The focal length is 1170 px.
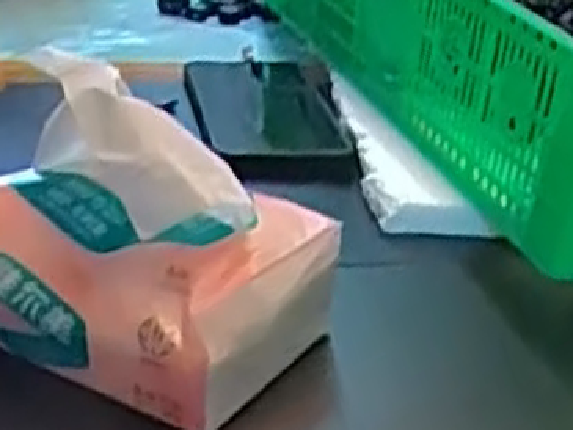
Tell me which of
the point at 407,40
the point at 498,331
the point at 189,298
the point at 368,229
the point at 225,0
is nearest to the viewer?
the point at 189,298

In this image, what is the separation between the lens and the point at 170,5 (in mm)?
909

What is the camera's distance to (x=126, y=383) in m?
0.412

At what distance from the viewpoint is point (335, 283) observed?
516 mm

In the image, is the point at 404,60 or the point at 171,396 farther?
the point at 404,60

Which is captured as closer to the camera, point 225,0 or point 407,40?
point 407,40

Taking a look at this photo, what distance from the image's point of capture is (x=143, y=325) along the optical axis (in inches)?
15.87

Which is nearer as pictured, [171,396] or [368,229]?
[171,396]

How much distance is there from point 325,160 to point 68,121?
201 millimetres

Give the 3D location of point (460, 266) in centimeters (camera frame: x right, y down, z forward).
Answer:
(8.3, 2.4, 55.5)

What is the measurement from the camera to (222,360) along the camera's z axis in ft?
1.341

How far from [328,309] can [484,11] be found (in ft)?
0.591

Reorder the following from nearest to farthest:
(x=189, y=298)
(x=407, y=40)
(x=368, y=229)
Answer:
(x=189, y=298) → (x=368, y=229) → (x=407, y=40)

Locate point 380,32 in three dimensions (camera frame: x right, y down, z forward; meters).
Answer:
(0.057, -0.111, 0.704)

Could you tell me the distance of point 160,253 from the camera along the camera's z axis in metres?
0.418

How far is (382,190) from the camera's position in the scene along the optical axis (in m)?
0.589

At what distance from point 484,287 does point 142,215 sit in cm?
18.1

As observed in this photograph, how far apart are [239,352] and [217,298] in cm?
2.2

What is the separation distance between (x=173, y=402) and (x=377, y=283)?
14.9 cm

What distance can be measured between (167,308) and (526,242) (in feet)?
0.631

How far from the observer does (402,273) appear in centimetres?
54.2

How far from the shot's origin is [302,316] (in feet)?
1.500

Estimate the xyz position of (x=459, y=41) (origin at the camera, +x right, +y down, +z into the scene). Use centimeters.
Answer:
(9.0, -9.0, 60.2)
